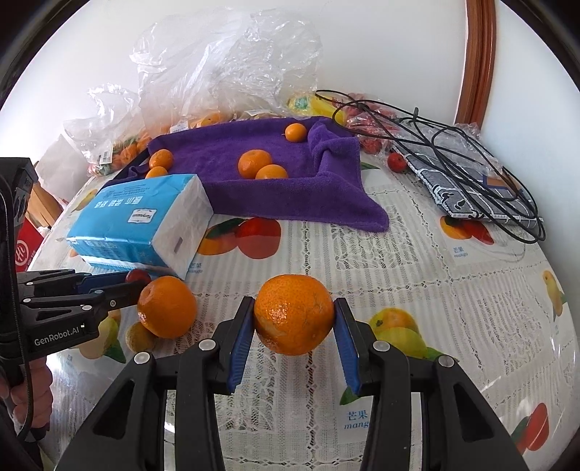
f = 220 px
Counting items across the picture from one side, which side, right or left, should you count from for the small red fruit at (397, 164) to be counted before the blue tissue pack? right
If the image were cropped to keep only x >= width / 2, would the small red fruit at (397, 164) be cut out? no
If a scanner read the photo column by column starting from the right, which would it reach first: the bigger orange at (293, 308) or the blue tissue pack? the bigger orange
